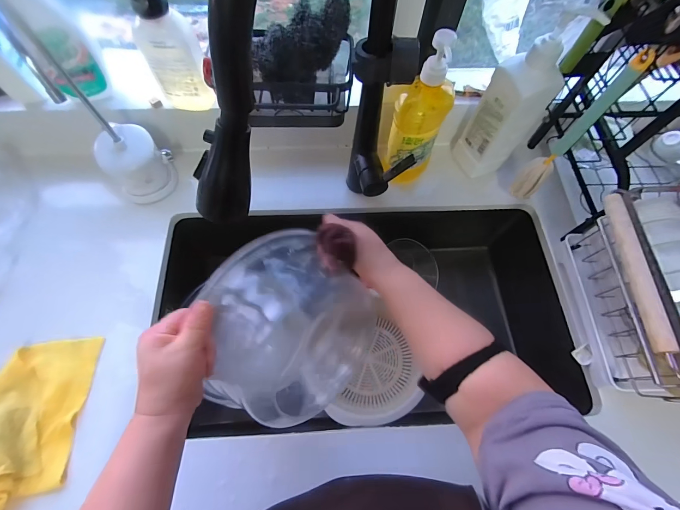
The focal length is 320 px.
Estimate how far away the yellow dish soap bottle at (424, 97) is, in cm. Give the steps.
Edges: (456, 33), (391, 180)
Real size across the view ≈ 26.5 cm
Apparent size = √((456 − 391)² + (180 − 33)²) = 161 px
Depth = focal length × real size / apparent size = 320 × 26.5 / 161 = 52.7 cm
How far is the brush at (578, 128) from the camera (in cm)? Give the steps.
Edges: (652, 47), (514, 197)
Real size across the view ≈ 30.0 cm
Apparent size = √((652 − 514)² + (197 − 47)²) = 204 px
Depth = focal length × real size / apparent size = 320 × 30.0 / 204 = 47.1 cm
